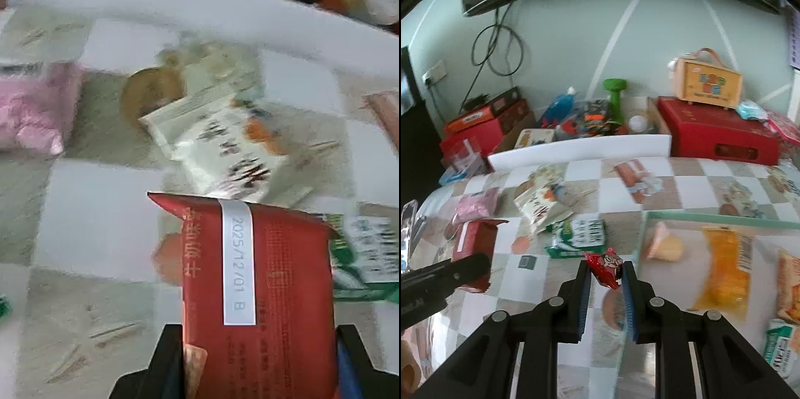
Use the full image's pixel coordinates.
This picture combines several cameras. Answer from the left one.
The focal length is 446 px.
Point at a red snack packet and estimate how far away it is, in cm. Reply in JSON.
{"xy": [258, 306], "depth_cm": 11.2}
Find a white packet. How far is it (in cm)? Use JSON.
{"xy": [230, 154], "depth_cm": 24.0}
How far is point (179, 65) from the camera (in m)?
0.278
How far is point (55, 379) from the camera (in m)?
0.170
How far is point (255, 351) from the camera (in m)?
0.107
